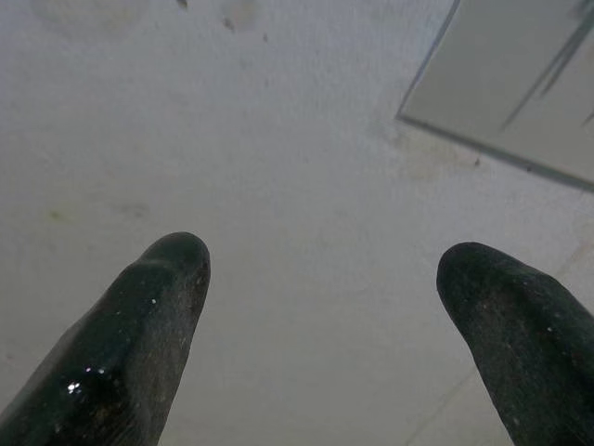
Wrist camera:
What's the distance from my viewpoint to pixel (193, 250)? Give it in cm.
9.3

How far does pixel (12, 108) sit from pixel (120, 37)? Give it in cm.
11.2

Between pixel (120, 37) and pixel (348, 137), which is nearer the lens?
pixel (120, 37)

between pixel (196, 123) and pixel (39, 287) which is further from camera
pixel (39, 287)

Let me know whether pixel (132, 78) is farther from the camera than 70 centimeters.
No

